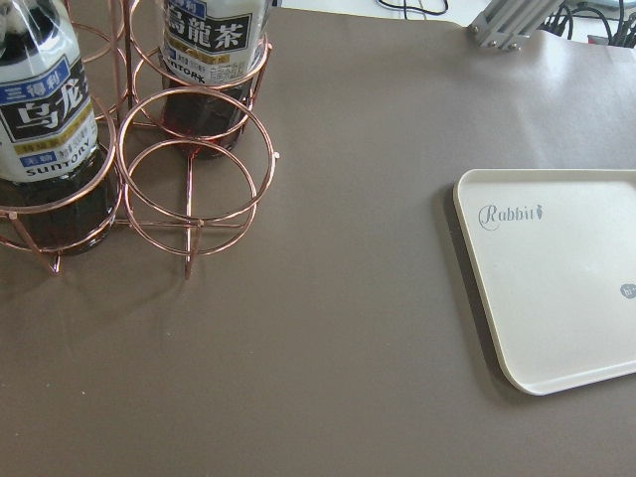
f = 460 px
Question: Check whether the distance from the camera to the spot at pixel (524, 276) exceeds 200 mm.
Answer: yes

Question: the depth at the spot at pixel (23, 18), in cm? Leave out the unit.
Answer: 17.6

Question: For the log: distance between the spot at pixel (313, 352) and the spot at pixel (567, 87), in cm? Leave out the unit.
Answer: 48.3

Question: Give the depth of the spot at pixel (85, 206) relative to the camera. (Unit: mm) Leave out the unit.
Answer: 275

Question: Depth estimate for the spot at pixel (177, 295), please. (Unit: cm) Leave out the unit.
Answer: 34.5

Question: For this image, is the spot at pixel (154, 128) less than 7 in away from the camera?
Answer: no

